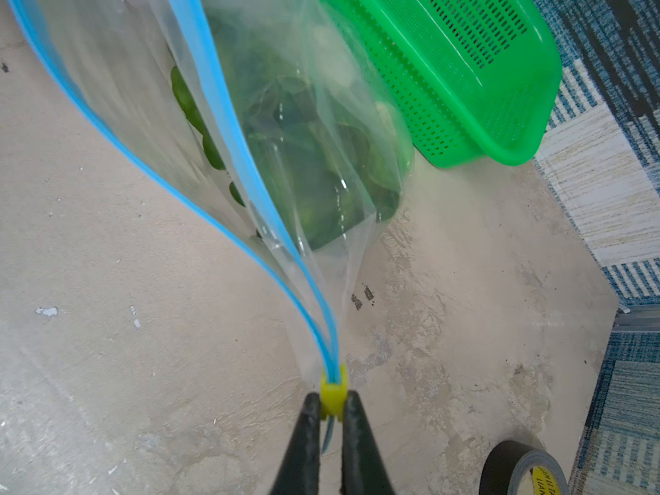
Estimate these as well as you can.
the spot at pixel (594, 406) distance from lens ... 465 millimeters
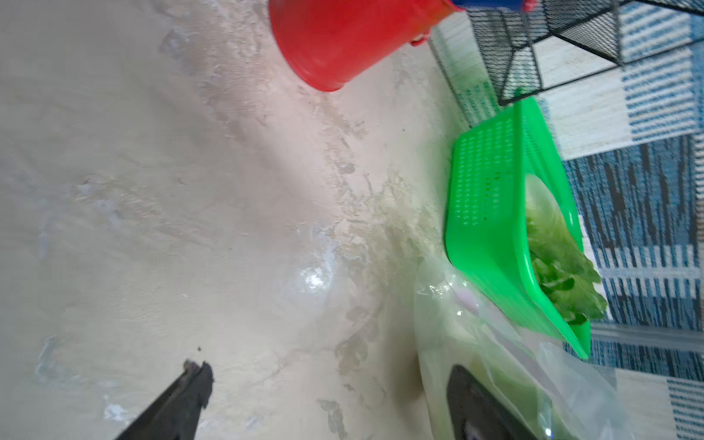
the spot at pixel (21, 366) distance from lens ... 104 millimeters
